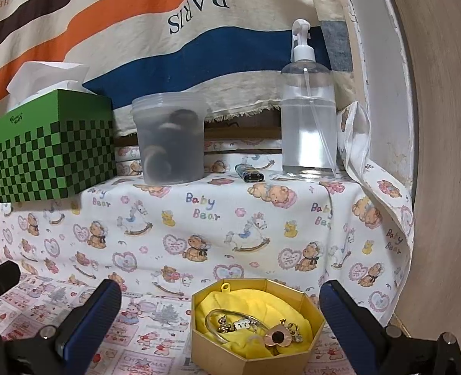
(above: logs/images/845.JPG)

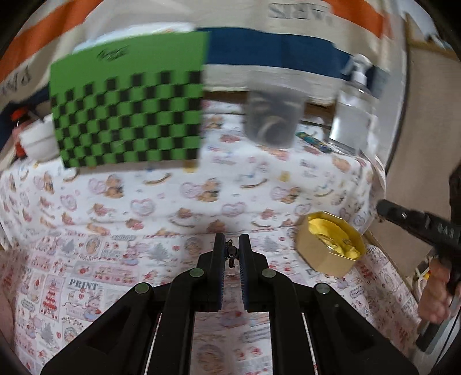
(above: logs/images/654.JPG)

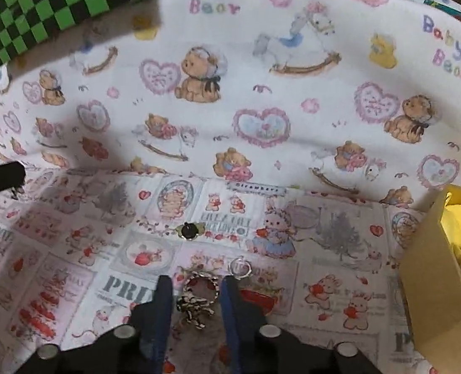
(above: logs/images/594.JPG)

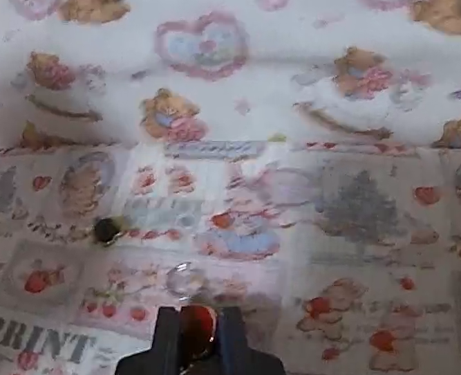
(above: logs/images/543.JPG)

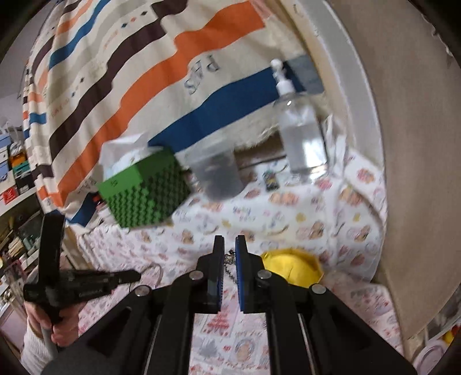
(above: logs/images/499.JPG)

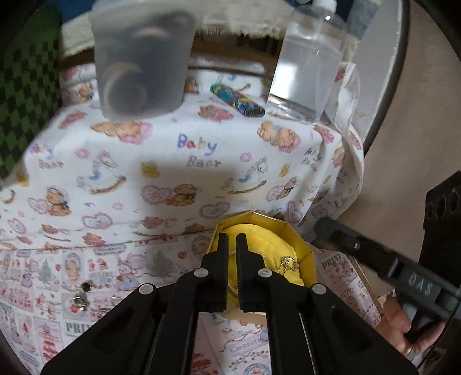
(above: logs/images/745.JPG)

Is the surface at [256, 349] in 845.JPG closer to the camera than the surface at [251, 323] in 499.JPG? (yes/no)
Yes.
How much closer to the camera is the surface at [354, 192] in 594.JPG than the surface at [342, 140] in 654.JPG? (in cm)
11.7 centimeters.
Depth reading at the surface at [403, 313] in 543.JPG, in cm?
12.2 centimeters.
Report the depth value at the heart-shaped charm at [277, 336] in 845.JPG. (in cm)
16.9 centimeters.
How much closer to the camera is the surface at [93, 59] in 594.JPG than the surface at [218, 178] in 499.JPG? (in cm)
16.6 centimeters.
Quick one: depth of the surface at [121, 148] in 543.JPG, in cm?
19.8 centimeters.
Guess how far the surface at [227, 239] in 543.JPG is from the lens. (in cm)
15.3 centimeters.
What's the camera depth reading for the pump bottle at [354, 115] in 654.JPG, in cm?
25.0 centimeters.
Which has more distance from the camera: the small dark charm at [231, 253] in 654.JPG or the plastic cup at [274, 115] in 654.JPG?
The plastic cup.
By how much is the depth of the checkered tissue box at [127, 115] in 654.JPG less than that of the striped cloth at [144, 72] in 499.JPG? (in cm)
16.1 centimeters.
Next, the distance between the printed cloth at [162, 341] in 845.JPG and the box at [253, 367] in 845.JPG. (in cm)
11.2 centimeters.
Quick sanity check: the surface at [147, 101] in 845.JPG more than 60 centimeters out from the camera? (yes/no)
No.
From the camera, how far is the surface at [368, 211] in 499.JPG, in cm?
23.1 centimeters.
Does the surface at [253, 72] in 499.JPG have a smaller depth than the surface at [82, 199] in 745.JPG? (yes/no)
No.
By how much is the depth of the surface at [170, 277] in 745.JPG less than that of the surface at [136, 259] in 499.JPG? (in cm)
30.9 centimeters.
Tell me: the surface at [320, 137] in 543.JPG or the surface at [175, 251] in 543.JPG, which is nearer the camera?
The surface at [175, 251] in 543.JPG.
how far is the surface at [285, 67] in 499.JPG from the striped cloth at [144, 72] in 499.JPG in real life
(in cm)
30.2 centimeters.
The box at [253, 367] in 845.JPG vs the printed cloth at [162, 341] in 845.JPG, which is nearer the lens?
The box.
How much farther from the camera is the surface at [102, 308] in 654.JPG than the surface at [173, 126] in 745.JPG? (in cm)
2.5 centimeters.
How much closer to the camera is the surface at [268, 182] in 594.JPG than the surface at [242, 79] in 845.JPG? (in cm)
7.1 centimeters.
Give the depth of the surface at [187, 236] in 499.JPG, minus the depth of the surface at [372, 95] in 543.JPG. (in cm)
20.7 centimeters.
